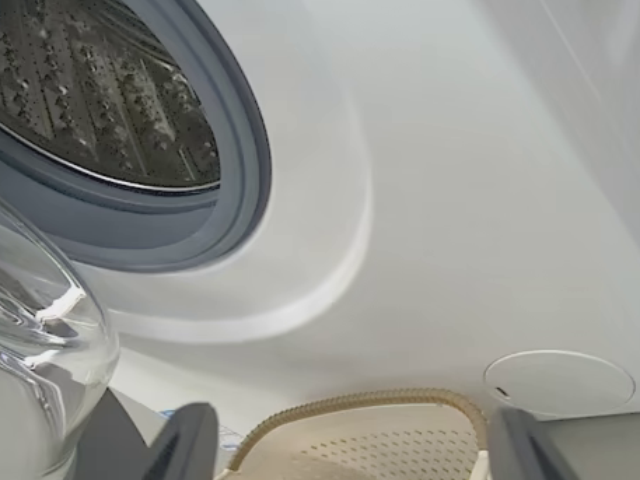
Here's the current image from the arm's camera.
depth gap the spot at pixel (275,265) vs the spot at pixel (472,277) (cm) = 8.1
Euclidean the basket located at (359,400)–the spot at pixel (322,424) (cm) = 6.2
the spot at pixel (46,77) vs the spot at pixel (572,244) farther = spot at pixel (46,77)
the basket located at (359,400) camera depth (cm) = 54.1
depth reading for the spot at pixel (322,424) (cm) = 58.6
farther from lens, the spot at pixel (548,353) or the spot at pixel (213,294) = spot at pixel (213,294)
measured distance the spot at pixel (275,265) to the spot at pixel (472,277) (cm) = 14.6
